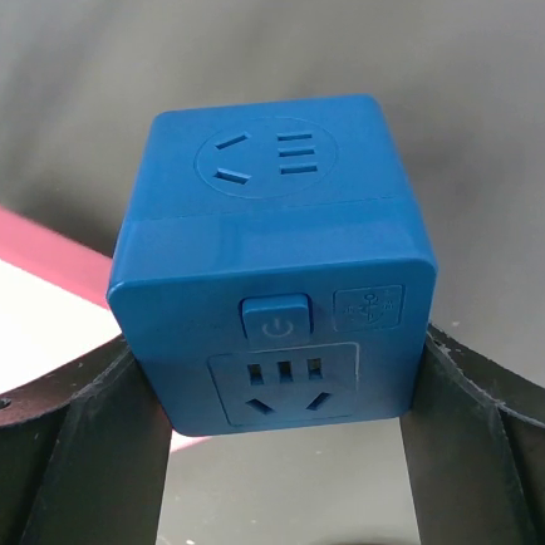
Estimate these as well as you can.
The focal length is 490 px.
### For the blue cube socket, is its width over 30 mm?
Yep.

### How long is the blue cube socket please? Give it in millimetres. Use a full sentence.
Measured end to end, the blue cube socket is approximately 78 mm.

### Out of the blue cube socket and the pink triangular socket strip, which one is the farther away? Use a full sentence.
Comparing the pink triangular socket strip and the blue cube socket, the more distant object is the pink triangular socket strip.

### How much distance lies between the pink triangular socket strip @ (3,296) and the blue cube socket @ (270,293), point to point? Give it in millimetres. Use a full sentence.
The estimated distance from the blue cube socket @ (270,293) to the pink triangular socket strip @ (3,296) is 125 mm.

